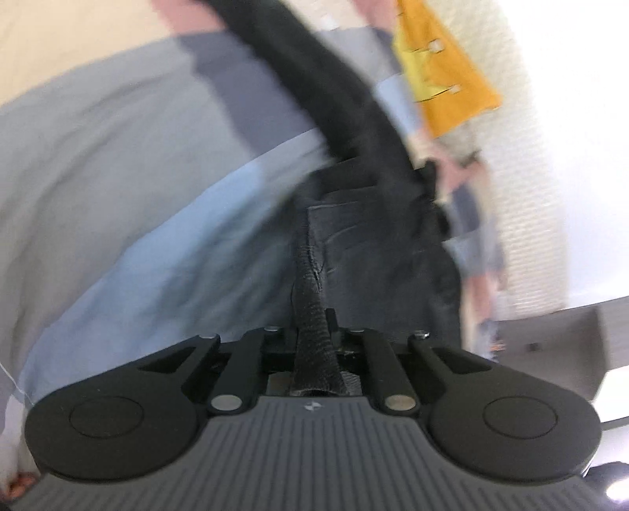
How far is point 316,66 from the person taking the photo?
0.34 meters

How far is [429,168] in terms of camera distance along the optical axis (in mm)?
572

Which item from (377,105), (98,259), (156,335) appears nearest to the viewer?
(98,259)

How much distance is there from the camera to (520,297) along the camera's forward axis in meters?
1.30

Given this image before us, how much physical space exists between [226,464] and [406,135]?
77.3 cm

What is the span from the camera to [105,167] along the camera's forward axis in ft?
0.50

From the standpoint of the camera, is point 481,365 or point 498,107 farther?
point 498,107

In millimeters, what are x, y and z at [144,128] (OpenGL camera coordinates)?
(-131, 92, -180)

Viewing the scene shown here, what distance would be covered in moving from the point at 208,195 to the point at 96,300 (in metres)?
0.12

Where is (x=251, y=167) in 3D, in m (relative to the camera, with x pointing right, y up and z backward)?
(-0.062, 0.078, -0.265)

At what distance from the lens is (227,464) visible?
0.133 feet

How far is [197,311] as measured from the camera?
0.20 m

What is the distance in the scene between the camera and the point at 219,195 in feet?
0.76

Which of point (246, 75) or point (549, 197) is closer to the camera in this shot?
point (246, 75)

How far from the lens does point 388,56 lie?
0.68 metres

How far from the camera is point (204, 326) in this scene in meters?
0.20

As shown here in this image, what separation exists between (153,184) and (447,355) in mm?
206

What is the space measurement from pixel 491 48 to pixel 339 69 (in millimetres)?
931

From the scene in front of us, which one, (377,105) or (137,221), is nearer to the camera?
(137,221)

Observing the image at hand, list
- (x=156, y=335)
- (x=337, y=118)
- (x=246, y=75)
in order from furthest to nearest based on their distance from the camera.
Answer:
(x=337, y=118), (x=246, y=75), (x=156, y=335)

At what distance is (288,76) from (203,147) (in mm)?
162

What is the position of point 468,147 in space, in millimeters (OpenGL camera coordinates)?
(639, 425, -1049)

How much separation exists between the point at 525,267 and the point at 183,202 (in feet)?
5.08
